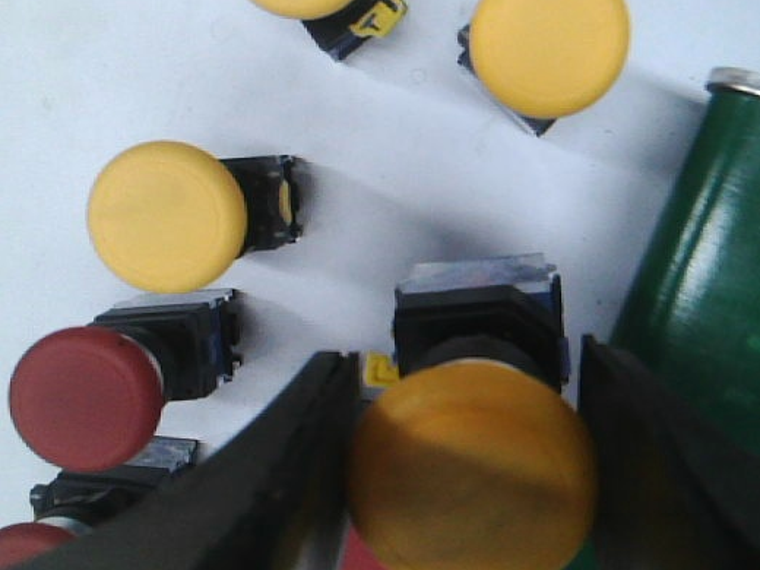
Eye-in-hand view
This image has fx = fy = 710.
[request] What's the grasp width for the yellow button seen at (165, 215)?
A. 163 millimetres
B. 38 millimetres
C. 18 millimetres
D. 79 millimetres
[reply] B
